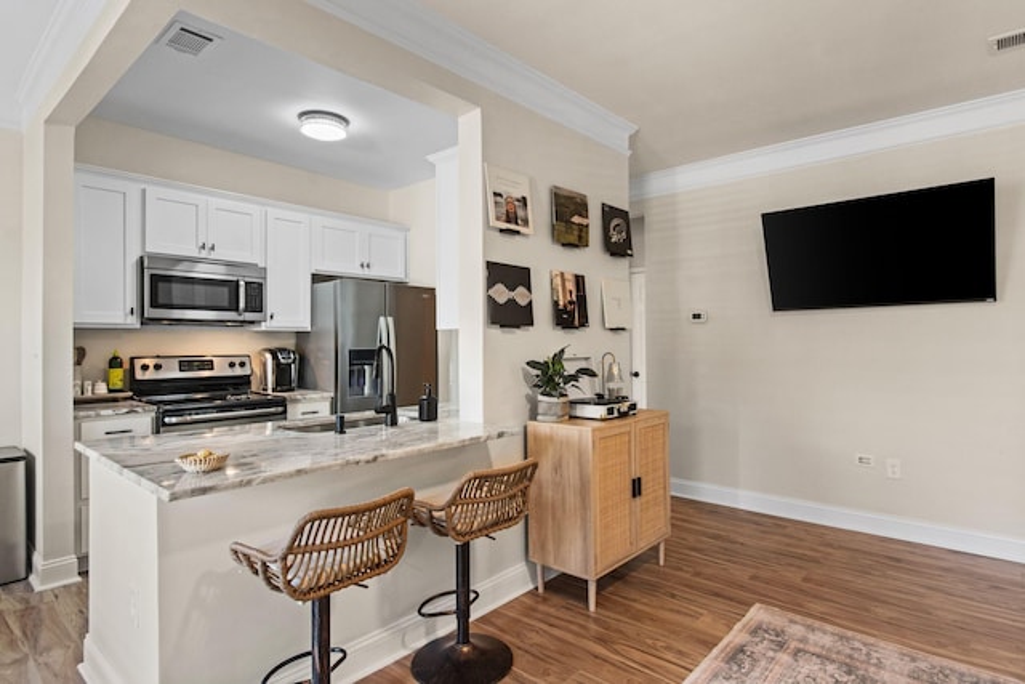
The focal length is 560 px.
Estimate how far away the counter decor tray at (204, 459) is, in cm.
173.8
